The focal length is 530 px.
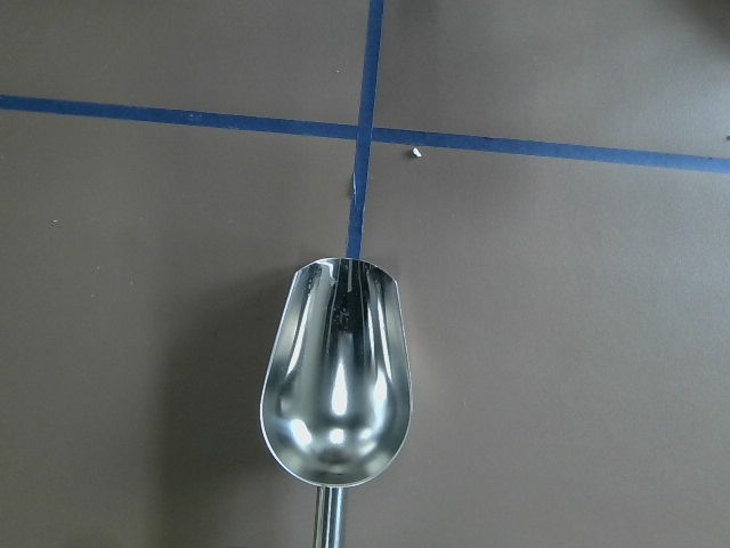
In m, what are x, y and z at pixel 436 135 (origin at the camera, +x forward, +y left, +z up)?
(0.373, -0.049, 0.097)

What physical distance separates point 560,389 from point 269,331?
0.212 metres

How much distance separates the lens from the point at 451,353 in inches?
14.86

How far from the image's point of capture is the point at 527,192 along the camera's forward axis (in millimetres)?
374

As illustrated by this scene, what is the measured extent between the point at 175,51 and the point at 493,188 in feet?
0.804

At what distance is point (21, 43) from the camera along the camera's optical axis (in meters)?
0.373

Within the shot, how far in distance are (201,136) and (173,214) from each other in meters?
0.058

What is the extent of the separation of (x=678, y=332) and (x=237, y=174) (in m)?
0.334

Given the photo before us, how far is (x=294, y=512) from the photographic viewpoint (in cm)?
38.0

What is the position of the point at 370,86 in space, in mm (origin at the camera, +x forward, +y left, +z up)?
(372, -3, 131)

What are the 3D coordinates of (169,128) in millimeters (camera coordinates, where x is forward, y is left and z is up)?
(374, 140, 102)

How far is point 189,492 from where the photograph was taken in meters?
0.380

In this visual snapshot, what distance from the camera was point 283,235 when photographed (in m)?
0.376

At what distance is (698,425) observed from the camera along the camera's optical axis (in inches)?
14.89

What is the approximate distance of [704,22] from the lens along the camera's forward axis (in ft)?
1.215

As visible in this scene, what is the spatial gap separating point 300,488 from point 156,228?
0.697 feet

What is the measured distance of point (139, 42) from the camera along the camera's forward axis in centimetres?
37.2

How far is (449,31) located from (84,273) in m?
0.311
